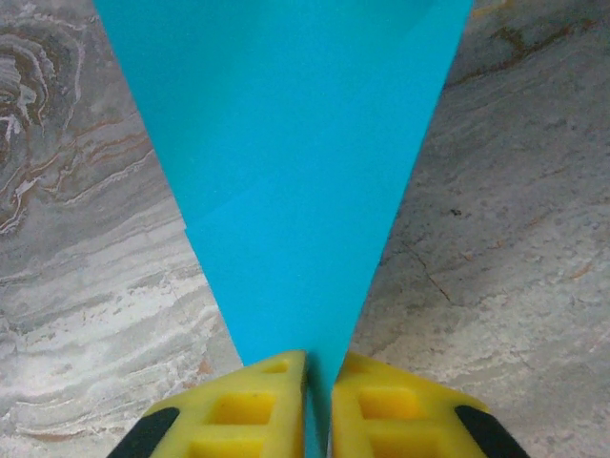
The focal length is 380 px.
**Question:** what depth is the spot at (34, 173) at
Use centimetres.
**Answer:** 13.1 cm

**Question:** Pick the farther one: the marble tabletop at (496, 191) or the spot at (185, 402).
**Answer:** The marble tabletop at (496, 191)

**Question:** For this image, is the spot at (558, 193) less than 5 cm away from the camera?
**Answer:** No

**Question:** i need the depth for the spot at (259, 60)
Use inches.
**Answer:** 4.5 in

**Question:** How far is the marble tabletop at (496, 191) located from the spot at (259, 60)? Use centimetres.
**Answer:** 7.9 cm

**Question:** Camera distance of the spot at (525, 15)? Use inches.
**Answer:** 3.9 in

